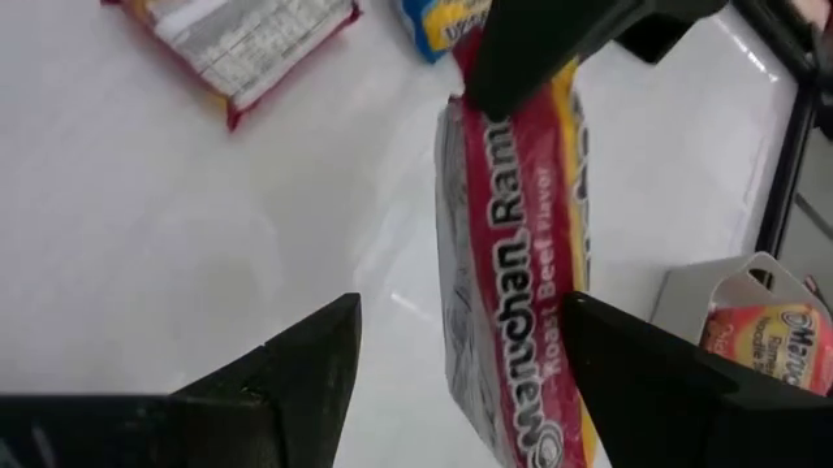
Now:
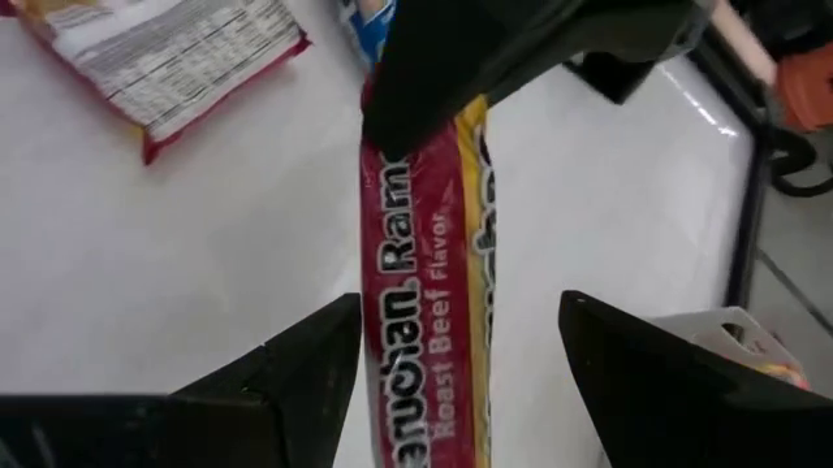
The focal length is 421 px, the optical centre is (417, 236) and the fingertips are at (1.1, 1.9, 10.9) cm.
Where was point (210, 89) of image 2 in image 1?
[280, 61]
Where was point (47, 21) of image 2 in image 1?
[148, 9]
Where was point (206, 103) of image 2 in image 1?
[278, 74]
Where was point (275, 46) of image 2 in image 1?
[331, 18]
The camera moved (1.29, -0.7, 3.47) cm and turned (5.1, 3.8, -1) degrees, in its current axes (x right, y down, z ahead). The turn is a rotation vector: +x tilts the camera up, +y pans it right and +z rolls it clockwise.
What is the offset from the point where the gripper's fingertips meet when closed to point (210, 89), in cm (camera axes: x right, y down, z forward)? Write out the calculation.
Same point in image 1: (280, 61)
Lens distortion: small
Without the rotation = (280, 61) rotated by (-5.1, -3.8, 1) degrees = (256, 97)
Shift in x = 256 - 210 = 46 px
Pixels from centre = 256 - 417 = -161 px
Depth = (focal length · move right - pixels from centre · move ahead) / shift = (421 · 1.29 - (-161) · 3.47) / 46 = (543.09 - (-558.67)) / 46 = 1101.76 / 46 = 24.0 cm
Right of the camera ≈ -11.9 cm
Down from the camera ≈ -8.5 cm
Offset = (right, down, depth) - fingertips = (-11.9, -8.5, 24.0) - (1.1, 1.9, 10.9) = (-13.0, -10.4, 13.1) cm
Between the fingers? no
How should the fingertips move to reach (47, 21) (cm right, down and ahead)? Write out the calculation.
Same point in image 1: (148, 9)
Lens distortion: small
Without the rotation = (148, 9) rotated by (-5.1, -3.8, 1) degrees = (124, 42)
Shift in x = 124 - 47 = 77 px
Pixels from centre = 124 - 417 = -293 px
Depth = (focal length · move right - pixels from centre · move ahead) / shift = (421 · 1.29 - (-293) · 3.47) / 77 = (543.09 - (-1016.71)) / 77 = 1559.8 / 77 = 20.3 cm
Right of the camera ≈ -18.1 cm
Down from the camera ≈ -10.5 cm
Offset = (right, down, depth) - fingertips = (-18.1, -10.5, 20.3) - (1.1, 1.9, 10.9) = (-19.2, -12.4, 9.4) cm
Between the fingers? no
